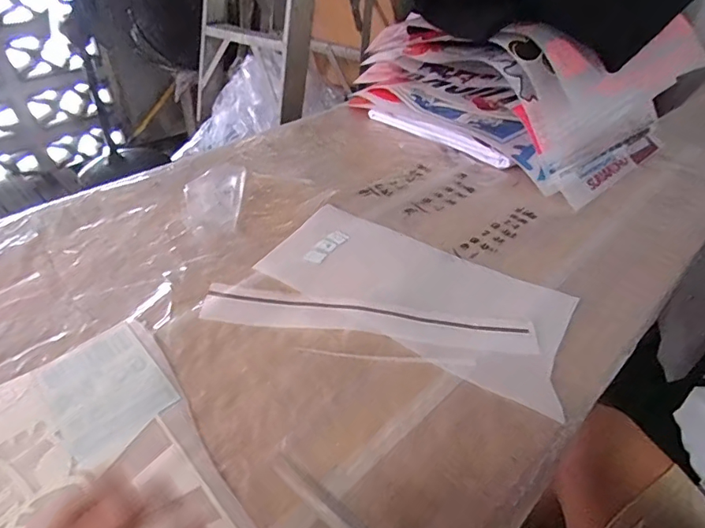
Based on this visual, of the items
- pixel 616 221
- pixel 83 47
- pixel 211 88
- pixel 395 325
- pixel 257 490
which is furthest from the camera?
pixel 83 47

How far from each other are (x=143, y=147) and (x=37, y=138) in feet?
1.57

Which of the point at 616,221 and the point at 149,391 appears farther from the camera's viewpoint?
the point at 616,221

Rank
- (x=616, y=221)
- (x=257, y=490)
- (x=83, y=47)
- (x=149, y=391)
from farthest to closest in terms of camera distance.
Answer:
(x=83, y=47)
(x=616, y=221)
(x=149, y=391)
(x=257, y=490)

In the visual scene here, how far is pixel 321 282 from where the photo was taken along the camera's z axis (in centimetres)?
45.0

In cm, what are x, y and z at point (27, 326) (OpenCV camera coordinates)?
(-27.7, 5.4, 40.3)

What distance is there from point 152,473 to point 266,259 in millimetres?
222

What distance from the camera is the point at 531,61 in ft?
1.72

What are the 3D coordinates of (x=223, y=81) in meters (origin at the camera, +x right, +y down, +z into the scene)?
(-0.439, -0.622, 1.606)

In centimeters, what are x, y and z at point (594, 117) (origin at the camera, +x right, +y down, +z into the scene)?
(30.1, -18.2, 58.7)

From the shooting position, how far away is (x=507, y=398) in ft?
1.15

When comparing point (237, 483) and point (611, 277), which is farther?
point (611, 277)

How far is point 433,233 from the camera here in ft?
1.71

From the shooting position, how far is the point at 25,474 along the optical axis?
0.30 m

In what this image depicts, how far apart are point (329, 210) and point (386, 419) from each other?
26.9 centimetres

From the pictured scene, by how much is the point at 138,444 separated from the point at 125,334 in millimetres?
105

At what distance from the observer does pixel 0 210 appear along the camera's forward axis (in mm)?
2150

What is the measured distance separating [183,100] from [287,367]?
2.08 meters

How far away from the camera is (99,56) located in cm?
207.0

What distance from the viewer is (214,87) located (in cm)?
161.8

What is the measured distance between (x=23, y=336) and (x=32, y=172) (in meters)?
2.28

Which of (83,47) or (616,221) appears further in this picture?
(83,47)

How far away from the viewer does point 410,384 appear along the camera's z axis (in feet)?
1.20
